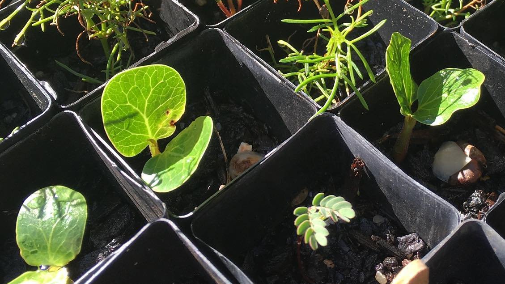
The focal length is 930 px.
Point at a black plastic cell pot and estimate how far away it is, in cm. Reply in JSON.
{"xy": [227, 106], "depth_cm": 28.2}
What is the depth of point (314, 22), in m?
0.290
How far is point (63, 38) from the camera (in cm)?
28.9
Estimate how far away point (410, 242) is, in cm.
24.5
